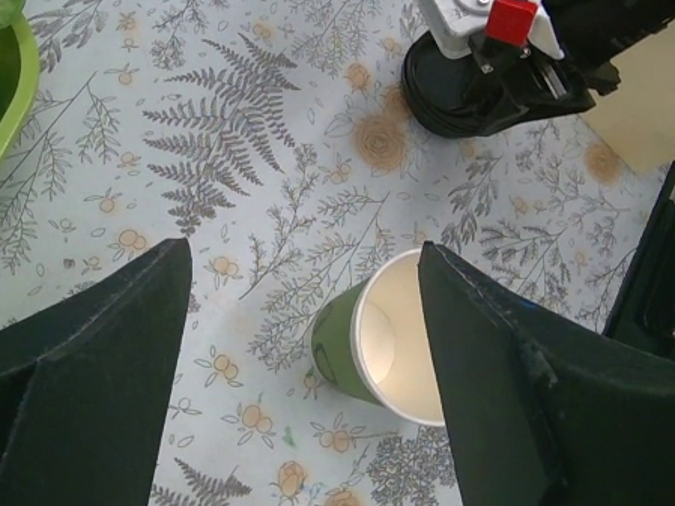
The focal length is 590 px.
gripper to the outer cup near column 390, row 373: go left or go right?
Right
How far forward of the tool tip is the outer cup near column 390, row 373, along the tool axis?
Approx. 7.1 centimeters
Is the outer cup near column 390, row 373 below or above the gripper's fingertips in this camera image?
Below
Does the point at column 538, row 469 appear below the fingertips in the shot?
Yes
